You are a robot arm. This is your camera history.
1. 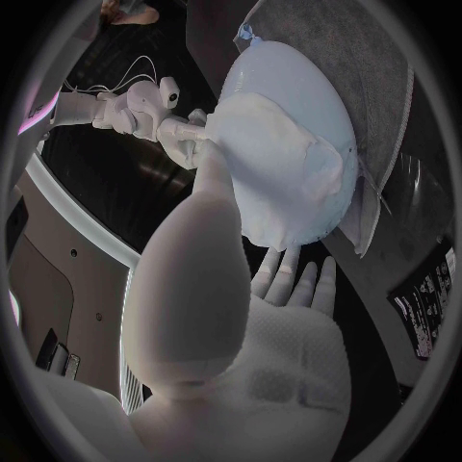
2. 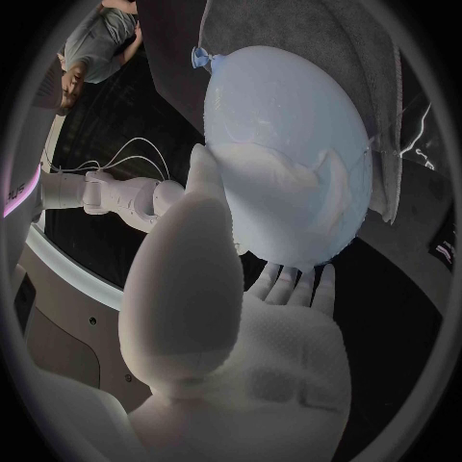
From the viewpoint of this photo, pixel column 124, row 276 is 119 centimetres away.
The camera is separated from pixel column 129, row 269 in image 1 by 128 centimetres.
